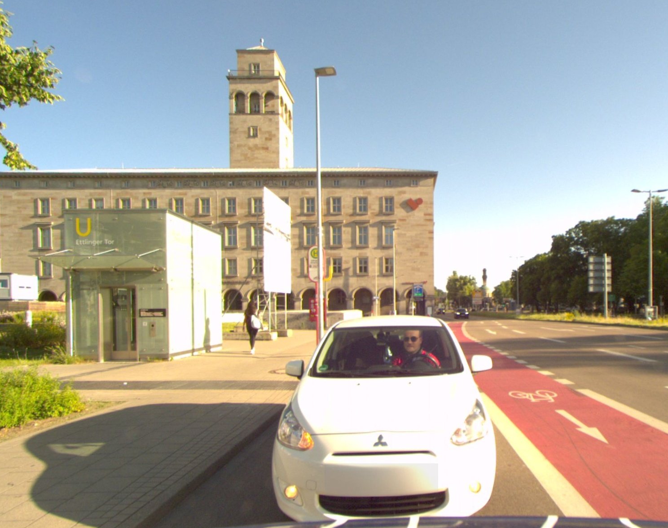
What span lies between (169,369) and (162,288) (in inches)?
90.5

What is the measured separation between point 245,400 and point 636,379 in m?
7.79

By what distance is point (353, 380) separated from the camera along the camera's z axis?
15.1 ft

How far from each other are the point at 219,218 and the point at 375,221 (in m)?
21.2

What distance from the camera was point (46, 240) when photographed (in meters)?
66.4

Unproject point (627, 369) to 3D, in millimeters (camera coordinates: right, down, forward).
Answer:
(7125, 2503, 8481)

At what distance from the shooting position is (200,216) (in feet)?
201

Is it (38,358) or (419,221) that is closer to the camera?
(38,358)

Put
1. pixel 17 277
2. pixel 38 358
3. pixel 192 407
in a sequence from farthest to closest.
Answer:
pixel 17 277
pixel 38 358
pixel 192 407

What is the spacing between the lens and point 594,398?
616cm

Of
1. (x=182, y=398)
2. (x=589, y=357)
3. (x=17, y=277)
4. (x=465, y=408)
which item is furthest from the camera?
(x=17, y=277)

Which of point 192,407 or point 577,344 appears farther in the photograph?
point 577,344

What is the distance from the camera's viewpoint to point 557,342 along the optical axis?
15.4m

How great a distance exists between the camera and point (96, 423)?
21.0 feet

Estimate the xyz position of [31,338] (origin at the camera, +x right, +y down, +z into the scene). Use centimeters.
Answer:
(-976, 262, 1581)

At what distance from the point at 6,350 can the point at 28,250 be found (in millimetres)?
57865

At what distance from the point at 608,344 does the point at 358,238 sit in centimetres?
4416

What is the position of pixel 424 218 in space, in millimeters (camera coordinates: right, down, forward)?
(12904, -6171, 55631)

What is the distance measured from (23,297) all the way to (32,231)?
604 inches

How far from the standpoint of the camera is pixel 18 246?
214ft

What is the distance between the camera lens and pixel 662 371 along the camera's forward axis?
7.93m

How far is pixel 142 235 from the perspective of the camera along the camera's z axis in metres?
12.7

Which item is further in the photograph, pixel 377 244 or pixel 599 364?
pixel 377 244
